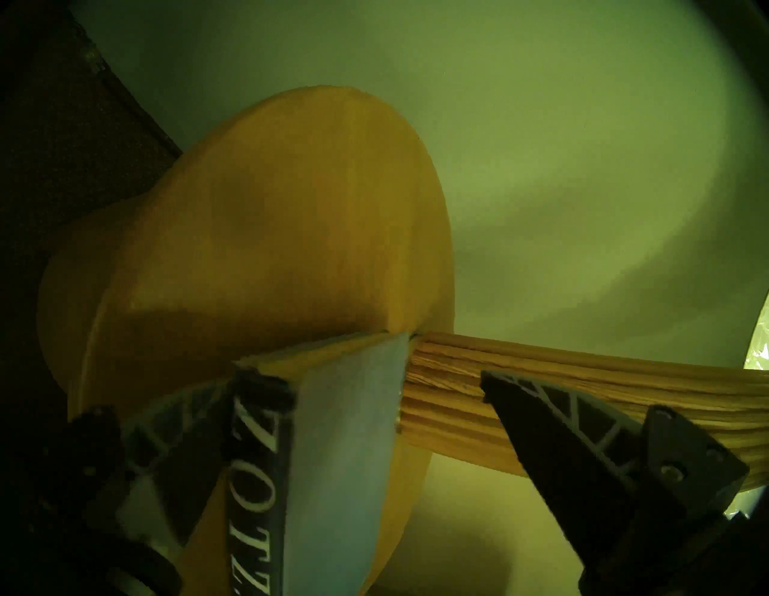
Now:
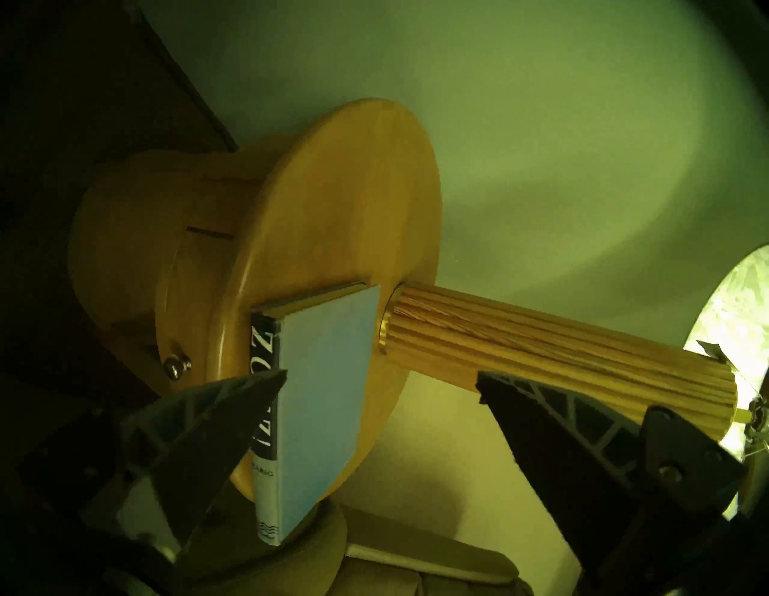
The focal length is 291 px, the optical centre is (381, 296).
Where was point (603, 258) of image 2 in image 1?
[642, 268]
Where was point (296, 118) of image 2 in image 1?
hidden
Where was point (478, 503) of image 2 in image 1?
[528, 559]
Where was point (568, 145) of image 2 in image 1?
[591, 141]
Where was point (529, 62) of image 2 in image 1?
[533, 45]
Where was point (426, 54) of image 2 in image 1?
[409, 57]
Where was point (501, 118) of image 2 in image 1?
[508, 120]
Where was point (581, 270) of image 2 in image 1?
[617, 285]
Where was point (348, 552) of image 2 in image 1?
out of view
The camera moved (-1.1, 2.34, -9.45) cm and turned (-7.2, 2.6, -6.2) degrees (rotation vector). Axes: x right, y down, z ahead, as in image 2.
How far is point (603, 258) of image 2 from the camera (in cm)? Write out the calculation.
Same point in image 1: (642, 268)
Lens distortion: too large to triangulate
Depth by eye ≈ 61.7 cm
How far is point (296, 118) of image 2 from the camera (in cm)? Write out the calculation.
Same point in image 1: hidden, so can't triangulate
Depth by eye ≈ 59.4 cm
